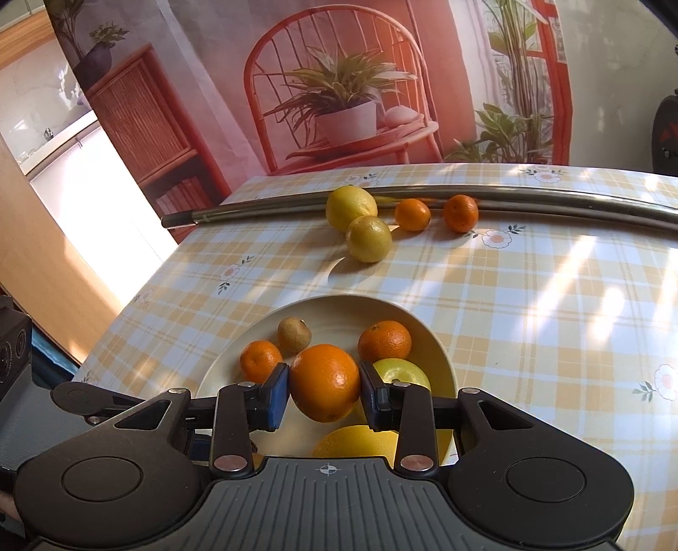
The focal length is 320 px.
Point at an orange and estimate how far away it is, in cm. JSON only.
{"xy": [323, 374], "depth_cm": 12.8}
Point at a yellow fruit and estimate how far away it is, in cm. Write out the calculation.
Position in the image: (349, 203)
Edges: (326, 217), (370, 194)
Apparent size = sqrt((370 - 326)^2 + (217 - 194)^2) = 50 px
Actual size ≈ 5.5 cm
Distance = focal length * actual size / apparent size = 320 * 5.5 / 50 = 35.2 cm
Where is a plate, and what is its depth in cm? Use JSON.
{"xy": [335, 320], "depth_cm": 26.4}
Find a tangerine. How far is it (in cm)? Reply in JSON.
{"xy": [460, 211], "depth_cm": 28.8}
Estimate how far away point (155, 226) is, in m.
1.166
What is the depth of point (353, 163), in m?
0.701
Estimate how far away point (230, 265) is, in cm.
41.4
